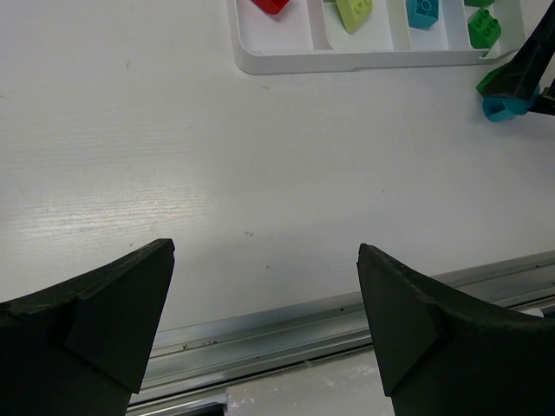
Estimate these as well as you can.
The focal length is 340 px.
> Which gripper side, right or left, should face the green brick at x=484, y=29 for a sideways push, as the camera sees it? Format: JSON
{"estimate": "right"}
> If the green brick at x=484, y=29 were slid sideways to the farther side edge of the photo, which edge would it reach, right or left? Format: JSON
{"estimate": "left"}
